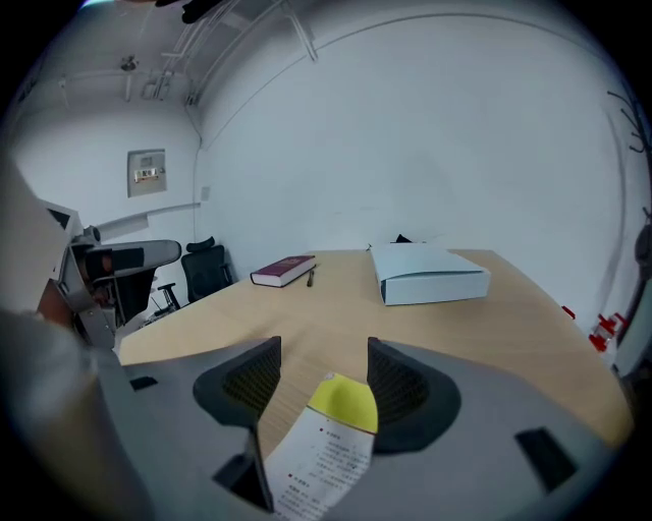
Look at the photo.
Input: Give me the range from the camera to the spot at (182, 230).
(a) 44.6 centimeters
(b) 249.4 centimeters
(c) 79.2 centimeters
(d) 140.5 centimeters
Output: (d)
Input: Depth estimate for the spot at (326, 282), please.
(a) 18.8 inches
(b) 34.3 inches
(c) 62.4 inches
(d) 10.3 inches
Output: (a)
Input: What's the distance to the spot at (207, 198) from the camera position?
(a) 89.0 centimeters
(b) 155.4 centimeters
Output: (b)
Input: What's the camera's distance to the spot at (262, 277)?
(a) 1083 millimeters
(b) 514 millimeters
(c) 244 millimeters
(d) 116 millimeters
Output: (b)
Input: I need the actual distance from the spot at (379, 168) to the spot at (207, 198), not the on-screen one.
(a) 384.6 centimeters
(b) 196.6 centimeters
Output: (b)
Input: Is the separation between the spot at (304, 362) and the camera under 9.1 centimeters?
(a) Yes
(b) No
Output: (b)
